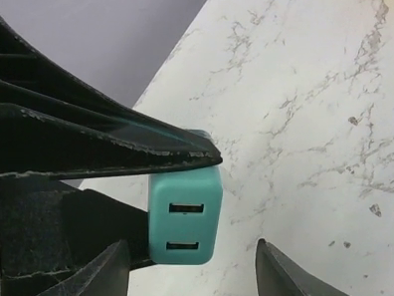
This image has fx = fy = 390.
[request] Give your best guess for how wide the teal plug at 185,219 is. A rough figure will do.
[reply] 26 millimetres
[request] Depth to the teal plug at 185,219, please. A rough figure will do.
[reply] 143 millimetres
